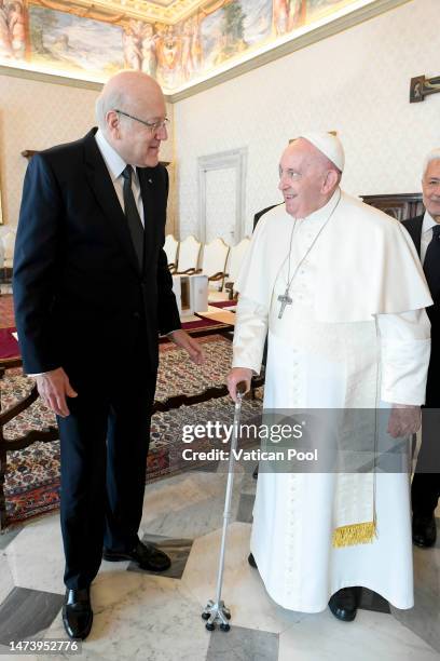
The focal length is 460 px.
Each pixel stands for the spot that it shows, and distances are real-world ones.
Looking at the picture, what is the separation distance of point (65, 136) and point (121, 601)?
9.99 m

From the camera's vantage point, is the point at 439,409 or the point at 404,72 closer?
the point at 439,409

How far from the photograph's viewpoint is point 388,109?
6.16m

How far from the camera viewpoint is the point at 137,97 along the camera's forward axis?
1577 millimetres

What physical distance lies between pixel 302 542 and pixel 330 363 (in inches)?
29.0

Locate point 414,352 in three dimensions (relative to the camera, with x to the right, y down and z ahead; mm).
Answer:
(721, 82, 1708)

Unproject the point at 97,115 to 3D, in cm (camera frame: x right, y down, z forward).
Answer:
(-44, -77, 165)

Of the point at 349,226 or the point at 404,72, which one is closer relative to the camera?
the point at 349,226

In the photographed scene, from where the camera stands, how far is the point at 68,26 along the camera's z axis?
30.8 ft

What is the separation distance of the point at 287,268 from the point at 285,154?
0.44m

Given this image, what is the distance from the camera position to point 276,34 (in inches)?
307

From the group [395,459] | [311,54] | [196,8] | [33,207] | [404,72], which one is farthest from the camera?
[196,8]

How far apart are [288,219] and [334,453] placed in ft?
3.18

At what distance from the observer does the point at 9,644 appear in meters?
1.80

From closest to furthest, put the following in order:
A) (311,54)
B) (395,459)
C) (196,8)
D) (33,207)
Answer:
(33,207), (395,459), (311,54), (196,8)

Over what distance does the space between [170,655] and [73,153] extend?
1897mm

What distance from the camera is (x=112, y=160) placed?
1695 mm

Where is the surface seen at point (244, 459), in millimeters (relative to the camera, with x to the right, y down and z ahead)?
(178, 945, 3381)

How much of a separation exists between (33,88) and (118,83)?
30.7ft

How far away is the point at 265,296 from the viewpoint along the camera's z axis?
1.95 meters

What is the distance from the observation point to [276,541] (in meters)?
1.91

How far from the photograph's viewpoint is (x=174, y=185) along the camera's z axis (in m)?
11.3

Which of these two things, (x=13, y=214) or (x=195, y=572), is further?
(x=13, y=214)
